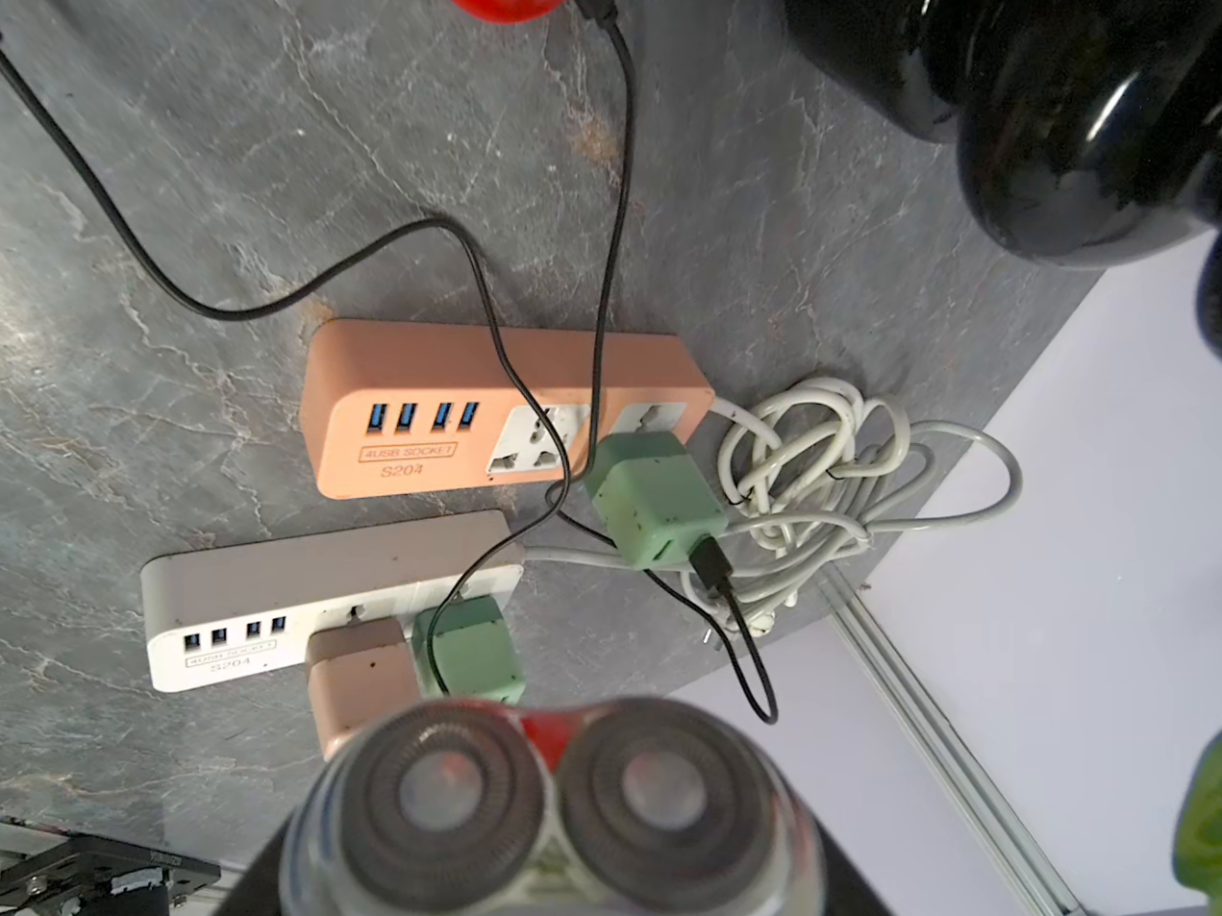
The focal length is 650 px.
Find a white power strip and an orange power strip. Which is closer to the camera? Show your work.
White power strip: pixel (236, 606), depth ≈ 25.1 cm
Orange power strip: pixel (416, 417), depth ≈ 20.8 cm
Depths: 20.8 < 25.1
Closer: orange power strip
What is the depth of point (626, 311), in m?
0.258
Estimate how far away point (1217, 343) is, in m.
0.127
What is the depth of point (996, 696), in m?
0.681
